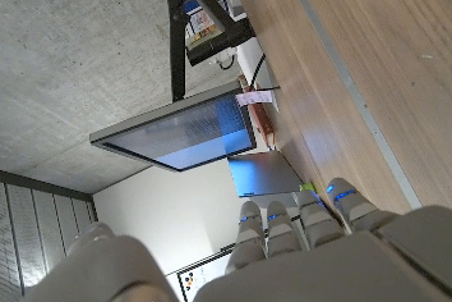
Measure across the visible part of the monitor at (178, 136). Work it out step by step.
True size ~ 35.7 cm
Edge pixels: (124, 154), (248, 113)
Apparent size = sqrt((248 - 124)**2 + (154 - 113)**2) = 131 px
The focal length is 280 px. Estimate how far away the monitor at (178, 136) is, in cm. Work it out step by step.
Depth = focal length * true size / apparent size = 280 * 35.7 / 131 = 76.3 cm
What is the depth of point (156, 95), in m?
1.725
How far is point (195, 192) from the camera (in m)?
2.456
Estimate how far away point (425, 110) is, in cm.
19.2
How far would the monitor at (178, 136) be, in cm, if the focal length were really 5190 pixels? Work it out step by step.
Depth = focal length * true size / apparent size = 5190 * 35.7 / 131 = 1414.4 cm
